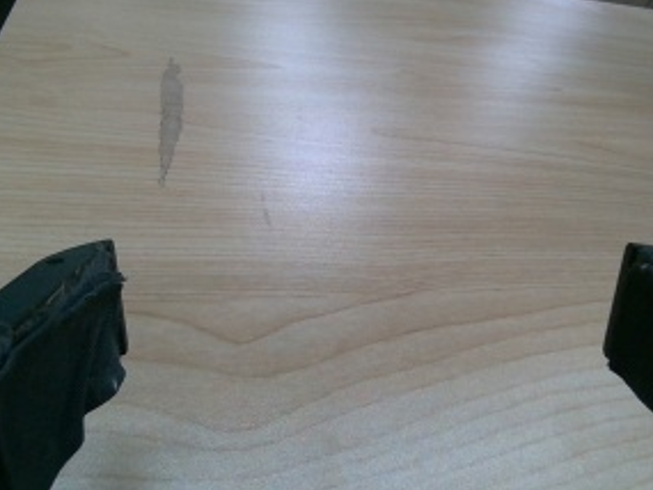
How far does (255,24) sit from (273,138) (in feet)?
0.371

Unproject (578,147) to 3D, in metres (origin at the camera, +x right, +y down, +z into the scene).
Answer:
(0.130, -0.050, 0.259)

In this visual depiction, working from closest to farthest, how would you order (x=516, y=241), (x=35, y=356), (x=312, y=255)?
1. (x=35, y=356)
2. (x=312, y=255)
3. (x=516, y=241)

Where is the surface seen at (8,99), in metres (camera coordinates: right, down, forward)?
(-0.124, -0.057, 0.191)

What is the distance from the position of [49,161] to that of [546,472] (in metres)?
0.182

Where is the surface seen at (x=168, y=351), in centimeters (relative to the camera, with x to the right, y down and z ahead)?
(-4.2, 2.8, 13.0)

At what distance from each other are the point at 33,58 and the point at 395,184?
0.167 meters

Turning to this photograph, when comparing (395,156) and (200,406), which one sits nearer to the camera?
(200,406)

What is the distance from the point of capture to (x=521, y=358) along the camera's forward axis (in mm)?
153

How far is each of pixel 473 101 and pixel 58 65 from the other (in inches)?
8.03

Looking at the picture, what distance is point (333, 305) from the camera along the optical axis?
152 mm

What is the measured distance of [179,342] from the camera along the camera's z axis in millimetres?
132

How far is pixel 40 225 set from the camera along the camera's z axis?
15.1 cm

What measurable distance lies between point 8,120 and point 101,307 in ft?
0.480

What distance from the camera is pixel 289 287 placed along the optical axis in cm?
15.3

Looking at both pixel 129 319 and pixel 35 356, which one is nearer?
pixel 35 356

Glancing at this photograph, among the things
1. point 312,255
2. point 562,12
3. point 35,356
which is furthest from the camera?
point 562,12

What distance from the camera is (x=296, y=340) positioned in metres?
0.141

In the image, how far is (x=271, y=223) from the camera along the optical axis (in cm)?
17.2

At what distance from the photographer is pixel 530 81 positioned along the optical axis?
0.307m

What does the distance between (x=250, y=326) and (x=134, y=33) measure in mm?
184

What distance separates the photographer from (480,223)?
196mm

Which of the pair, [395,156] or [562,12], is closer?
[395,156]
